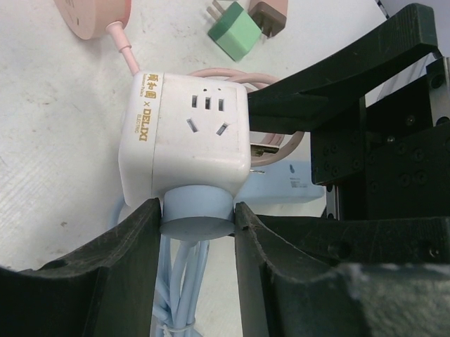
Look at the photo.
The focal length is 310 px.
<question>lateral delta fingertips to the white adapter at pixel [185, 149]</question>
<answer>4 millimeters to the left</answer>
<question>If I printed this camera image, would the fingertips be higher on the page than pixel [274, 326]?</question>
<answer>yes</answer>
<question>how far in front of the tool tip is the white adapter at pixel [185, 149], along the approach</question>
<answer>9 millimeters</answer>
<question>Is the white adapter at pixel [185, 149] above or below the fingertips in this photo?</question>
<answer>above</answer>
